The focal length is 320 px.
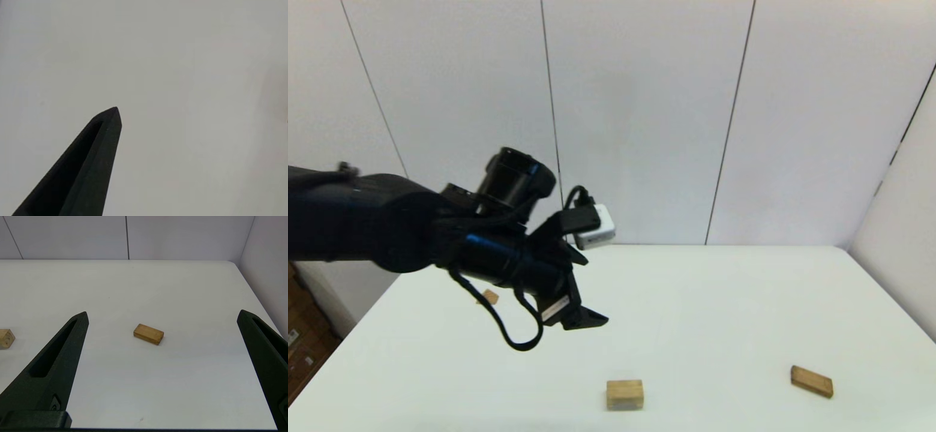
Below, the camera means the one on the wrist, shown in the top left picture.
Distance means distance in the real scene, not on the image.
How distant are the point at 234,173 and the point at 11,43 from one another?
1.064 ft

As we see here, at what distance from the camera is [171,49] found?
14.38 inches

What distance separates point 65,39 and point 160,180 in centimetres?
20.7

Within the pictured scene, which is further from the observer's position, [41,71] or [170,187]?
[41,71]

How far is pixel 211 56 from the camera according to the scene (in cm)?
34.6

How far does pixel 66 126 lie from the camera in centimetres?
41.5

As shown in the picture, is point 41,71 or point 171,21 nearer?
point 171,21

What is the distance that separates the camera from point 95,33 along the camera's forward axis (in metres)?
0.41

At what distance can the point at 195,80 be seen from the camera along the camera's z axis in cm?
35.1

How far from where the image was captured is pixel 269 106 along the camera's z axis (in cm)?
31.5

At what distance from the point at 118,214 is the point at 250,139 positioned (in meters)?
0.17

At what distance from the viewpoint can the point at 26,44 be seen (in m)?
0.45

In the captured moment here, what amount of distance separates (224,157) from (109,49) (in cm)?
18.3

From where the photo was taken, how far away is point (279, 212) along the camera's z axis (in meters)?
0.30

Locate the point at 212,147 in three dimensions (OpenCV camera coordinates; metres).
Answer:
(0.072, 0.042, 0.338)

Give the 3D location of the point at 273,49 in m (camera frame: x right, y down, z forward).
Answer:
(0.132, -0.062, 0.318)

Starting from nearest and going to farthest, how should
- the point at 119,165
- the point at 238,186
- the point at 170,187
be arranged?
the point at 238,186 < the point at 170,187 < the point at 119,165

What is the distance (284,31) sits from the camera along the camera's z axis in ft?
1.03

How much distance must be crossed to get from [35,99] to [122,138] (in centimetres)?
12.7

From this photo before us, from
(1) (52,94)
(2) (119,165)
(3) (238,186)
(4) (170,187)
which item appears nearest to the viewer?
(3) (238,186)

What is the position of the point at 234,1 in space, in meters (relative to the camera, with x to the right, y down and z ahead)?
(0.096, -0.114, 0.339)

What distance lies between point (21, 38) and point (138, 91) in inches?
6.87

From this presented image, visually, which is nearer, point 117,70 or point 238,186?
point 238,186
